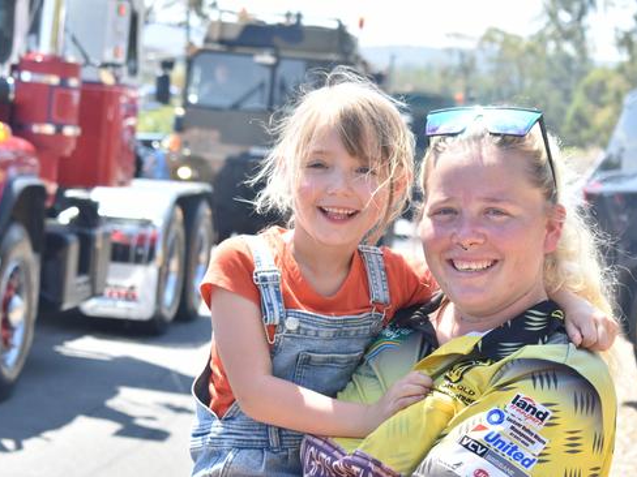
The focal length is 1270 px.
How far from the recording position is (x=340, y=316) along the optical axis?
2.83m

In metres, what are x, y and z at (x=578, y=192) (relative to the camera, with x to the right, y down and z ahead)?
(0.57, -0.10, 2.81)

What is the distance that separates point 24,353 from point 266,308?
5066 mm

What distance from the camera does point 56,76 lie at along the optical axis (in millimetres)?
7897

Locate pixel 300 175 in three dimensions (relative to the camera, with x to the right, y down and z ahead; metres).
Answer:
(-0.04, -0.14, 2.84)

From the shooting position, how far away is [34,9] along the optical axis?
844 cm

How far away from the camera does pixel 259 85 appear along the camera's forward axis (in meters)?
16.4

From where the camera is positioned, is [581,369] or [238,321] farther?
[238,321]

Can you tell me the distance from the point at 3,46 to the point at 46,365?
2.13 m

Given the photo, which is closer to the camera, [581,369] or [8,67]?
[581,369]

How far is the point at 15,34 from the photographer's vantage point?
823cm

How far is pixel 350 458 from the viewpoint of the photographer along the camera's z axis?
240cm

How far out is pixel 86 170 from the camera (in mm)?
9197

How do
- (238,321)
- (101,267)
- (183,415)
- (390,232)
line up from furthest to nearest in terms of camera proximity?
(390,232)
(101,267)
(183,415)
(238,321)

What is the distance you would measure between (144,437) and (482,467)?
4.72 m

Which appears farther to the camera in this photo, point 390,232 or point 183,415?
point 390,232

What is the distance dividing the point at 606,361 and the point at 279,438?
27.8 inches

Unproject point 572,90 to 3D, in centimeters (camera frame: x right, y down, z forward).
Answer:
(1050, -613, 5283)

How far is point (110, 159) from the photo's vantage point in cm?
931

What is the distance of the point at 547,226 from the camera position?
257cm

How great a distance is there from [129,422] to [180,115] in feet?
32.9

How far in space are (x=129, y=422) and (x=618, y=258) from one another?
3.30 meters

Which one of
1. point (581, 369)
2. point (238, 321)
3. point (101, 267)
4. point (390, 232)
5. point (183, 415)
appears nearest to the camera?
point (581, 369)
